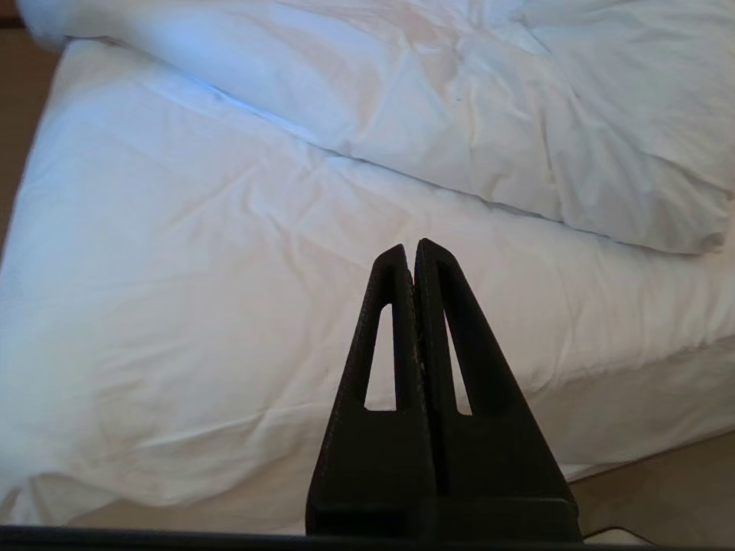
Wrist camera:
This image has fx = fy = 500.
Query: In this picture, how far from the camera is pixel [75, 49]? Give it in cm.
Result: 81.5 cm
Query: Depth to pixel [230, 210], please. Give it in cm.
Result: 54.8 cm
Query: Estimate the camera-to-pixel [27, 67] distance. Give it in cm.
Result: 181.8 cm
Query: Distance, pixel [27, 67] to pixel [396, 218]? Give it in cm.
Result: 192.4 cm
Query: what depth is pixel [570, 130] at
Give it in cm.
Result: 49.8 cm
